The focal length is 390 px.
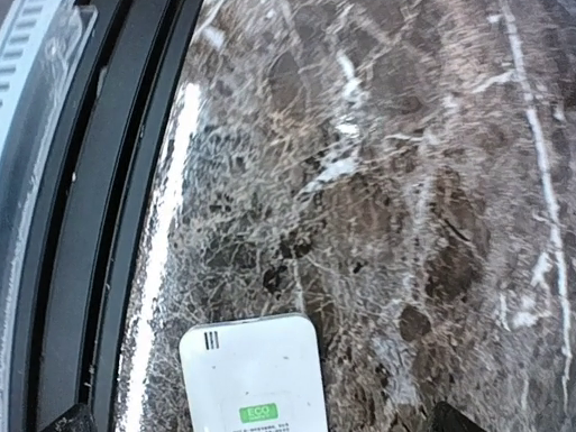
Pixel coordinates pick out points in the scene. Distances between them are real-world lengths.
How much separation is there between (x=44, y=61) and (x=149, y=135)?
0.268 feet

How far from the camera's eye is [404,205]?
174mm

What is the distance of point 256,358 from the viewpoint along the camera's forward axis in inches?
5.53

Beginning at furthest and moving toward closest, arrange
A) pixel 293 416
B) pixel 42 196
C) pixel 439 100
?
1. pixel 439 100
2. pixel 42 196
3. pixel 293 416

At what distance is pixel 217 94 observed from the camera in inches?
6.92

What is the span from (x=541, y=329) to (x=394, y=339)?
0.290 feet

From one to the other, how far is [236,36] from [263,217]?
0.10 m

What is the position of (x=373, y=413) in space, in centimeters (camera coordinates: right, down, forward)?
(4.0, 8.9, 15.7)

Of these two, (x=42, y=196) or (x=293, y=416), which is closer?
(x=293, y=416)

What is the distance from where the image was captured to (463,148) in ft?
0.59

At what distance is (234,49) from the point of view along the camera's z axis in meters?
0.18

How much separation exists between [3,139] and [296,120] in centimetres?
15.2

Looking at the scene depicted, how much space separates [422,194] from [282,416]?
0.12m

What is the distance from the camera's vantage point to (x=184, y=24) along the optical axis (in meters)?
0.18

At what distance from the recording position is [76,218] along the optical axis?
0.16 metres

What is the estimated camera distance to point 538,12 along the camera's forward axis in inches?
8.12

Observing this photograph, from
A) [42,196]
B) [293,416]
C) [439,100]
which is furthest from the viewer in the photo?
[439,100]

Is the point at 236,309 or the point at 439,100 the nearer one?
the point at 236,309

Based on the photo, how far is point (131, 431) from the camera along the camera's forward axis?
5.77 inches

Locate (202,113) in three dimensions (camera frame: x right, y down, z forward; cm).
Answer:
(-4.0, -4.8, 17.4)

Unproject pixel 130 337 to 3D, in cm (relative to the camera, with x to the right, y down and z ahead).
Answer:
(-6.9, 5.3, 15.4)

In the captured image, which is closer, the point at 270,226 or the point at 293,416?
the point at 293,416

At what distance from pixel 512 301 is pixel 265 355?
0.13 meters
